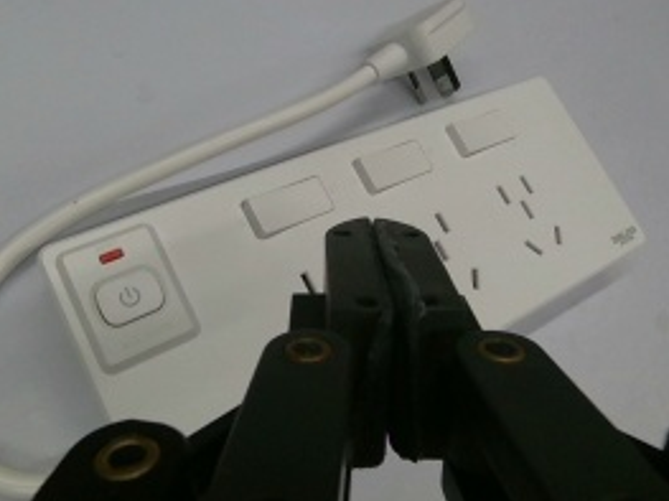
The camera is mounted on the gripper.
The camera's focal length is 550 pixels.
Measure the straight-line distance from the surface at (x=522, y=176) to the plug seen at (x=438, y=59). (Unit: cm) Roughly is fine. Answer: ~6 cm
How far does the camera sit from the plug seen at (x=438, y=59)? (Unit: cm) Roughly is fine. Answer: ~22 cm
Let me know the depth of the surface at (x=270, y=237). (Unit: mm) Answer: ~181 mm
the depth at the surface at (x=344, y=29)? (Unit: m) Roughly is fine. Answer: ~0.25 m
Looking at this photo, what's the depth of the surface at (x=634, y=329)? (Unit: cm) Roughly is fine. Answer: ~24 cm
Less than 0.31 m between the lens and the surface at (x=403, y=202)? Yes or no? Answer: Yes
